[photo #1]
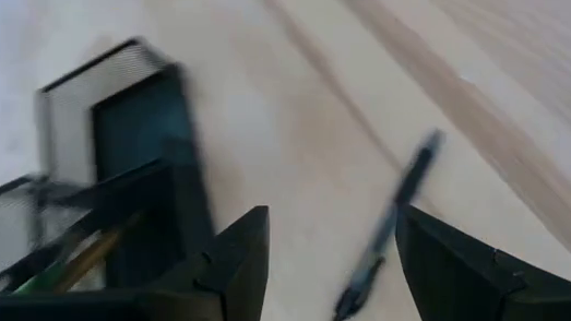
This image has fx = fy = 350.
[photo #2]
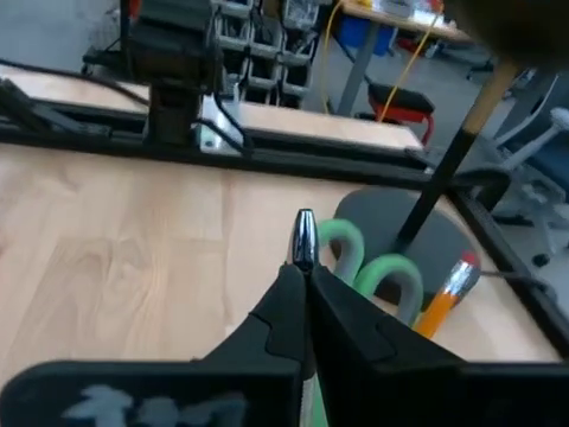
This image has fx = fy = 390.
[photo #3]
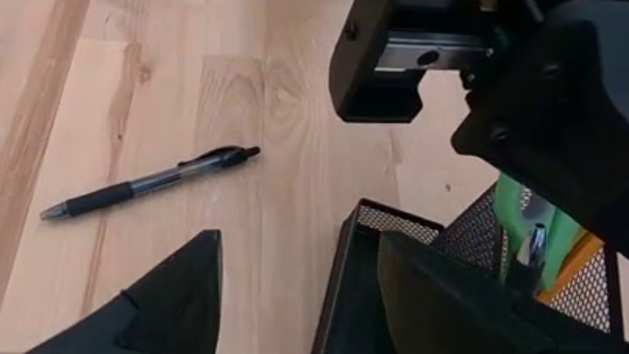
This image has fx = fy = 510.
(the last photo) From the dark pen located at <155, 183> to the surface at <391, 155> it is 17 centimeters.
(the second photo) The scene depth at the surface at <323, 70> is 284 centimeters.
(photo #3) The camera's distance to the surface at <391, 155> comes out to 37 centimeters.
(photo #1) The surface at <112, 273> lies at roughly 28 centimeters from the camera.
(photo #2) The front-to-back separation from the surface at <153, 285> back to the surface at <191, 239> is 5 centimeters.
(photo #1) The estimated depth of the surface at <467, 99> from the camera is 22 centimeters.
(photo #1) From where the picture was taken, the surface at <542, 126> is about 20 centimeters away.
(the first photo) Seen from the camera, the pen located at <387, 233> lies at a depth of 22 centimeters.
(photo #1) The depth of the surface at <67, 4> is 39 centimeters.
